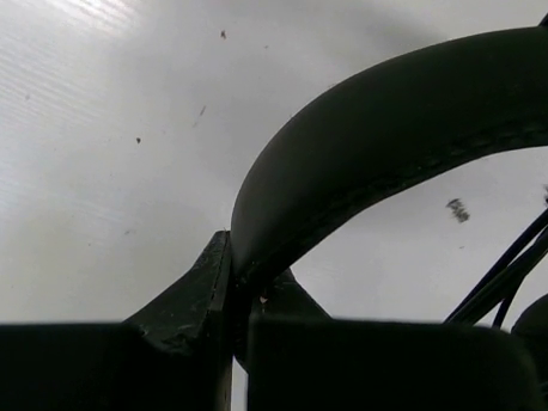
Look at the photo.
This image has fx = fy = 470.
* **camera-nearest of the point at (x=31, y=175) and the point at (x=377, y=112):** the point at (x=377, y=112)
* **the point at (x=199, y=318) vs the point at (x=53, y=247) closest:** the point at (x=199, y=318)
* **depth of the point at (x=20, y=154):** 12.1 inches
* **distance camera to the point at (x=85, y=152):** 12.5 inches
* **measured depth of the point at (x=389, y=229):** 15.8 inches
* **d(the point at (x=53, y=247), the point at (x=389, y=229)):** 10.5 inches
